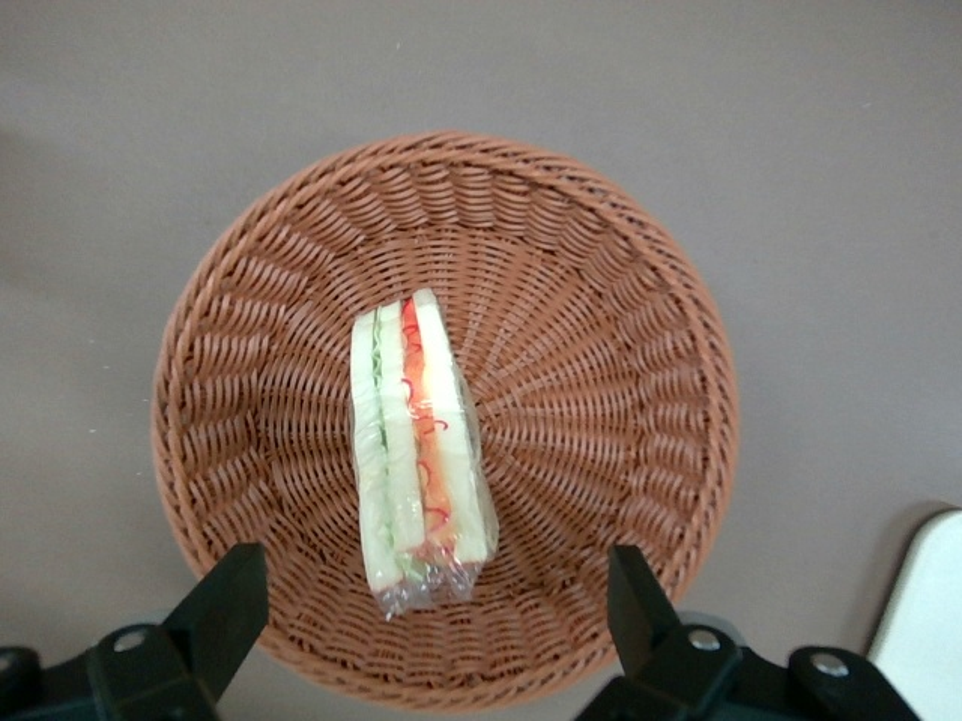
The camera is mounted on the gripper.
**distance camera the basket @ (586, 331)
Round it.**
0.33 m

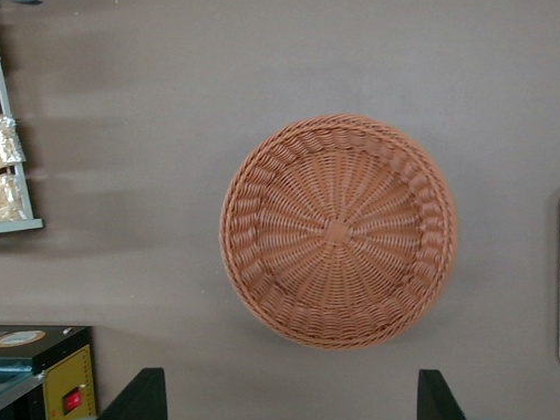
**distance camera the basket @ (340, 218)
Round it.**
0.57 m

